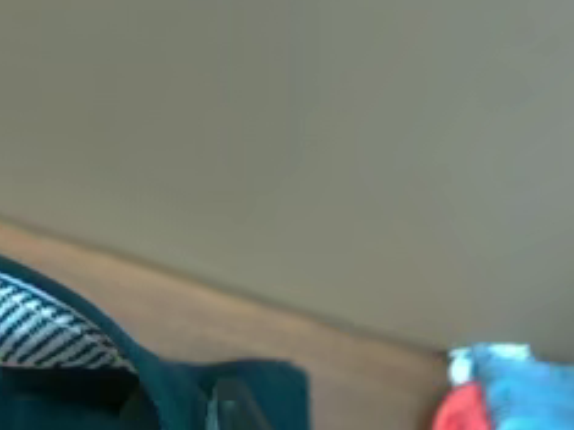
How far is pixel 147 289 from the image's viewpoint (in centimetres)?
58.0

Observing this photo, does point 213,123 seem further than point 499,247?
No

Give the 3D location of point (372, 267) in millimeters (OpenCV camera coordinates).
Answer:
(65, 40, 639)

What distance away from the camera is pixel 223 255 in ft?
1.968

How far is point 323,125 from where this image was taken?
50.8 cm

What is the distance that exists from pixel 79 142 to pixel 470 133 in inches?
10.00

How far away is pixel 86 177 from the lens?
0.512 meters

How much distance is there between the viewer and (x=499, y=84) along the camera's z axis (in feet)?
1.642

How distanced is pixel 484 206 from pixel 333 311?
0.526 ft

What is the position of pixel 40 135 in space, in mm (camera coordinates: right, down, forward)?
(-154, -49, 478)

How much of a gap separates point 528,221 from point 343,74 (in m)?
0.223

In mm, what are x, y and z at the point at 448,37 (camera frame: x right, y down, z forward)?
(92, -104, 465)

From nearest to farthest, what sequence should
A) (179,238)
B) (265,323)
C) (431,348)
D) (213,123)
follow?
(213,123), (179,238), (265,323), (431,348)

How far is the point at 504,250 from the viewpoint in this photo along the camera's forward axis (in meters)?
0.645

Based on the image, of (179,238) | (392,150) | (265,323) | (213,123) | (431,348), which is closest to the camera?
(213,123)

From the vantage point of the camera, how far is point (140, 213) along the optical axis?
0.548 meters

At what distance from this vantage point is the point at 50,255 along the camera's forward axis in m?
0.540

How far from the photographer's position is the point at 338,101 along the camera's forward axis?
19.37 inches

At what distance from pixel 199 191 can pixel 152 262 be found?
0.085 m

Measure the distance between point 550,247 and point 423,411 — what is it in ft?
0.570

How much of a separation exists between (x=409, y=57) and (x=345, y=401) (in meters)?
0.293

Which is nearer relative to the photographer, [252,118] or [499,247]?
[252,118]
